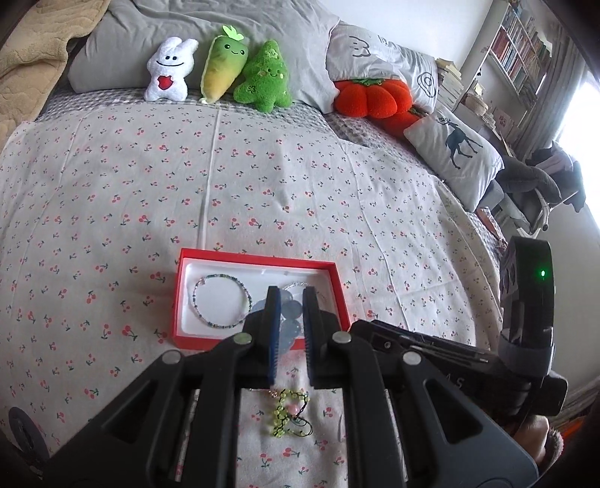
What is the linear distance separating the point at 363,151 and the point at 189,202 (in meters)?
0.45

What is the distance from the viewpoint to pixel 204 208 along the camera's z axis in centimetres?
30.8

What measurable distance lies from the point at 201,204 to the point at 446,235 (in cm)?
56.4

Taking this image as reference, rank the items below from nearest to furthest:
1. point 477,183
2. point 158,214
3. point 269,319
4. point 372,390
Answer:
point 372,390, point 269,319, point 158,214, point 477,183

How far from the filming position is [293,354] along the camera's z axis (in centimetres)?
24.0

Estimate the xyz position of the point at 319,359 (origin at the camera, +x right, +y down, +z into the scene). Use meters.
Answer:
(0.010, 0.042, 0.071)

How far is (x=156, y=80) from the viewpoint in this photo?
38.7 cm

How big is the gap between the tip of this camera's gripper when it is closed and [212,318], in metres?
0.11

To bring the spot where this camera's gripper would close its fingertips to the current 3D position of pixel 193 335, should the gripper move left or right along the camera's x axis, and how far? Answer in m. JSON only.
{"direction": "left", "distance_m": 0.086}

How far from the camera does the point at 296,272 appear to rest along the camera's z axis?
0.26 m

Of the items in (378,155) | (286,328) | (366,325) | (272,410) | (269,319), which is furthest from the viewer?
(378,155)

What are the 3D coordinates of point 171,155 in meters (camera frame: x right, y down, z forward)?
(-0.197, -0.135, 0.333)

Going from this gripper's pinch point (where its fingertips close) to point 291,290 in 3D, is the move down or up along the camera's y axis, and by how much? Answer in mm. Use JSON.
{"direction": "down", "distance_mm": 26}

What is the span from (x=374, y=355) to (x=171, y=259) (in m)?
0.25

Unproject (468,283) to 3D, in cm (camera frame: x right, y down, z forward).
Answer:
(41.6, 10.9, 41.1)

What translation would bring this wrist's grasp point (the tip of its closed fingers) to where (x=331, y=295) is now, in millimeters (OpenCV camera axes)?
(49, 35, 130)

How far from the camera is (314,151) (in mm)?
452

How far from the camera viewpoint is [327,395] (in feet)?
0.72

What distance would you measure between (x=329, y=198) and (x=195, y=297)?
30.5 centimetres

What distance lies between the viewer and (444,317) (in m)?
0.34

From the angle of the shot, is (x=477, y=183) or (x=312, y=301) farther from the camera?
(x=477, y=183)

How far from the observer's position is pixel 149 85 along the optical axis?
39.1cm

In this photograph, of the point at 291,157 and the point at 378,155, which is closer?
the point at 291,157

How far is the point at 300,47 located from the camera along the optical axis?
0.52 metres

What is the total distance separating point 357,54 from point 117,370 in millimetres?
1080

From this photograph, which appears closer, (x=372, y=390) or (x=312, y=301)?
(x=372, y=390)

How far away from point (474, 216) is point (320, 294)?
28.50 inches
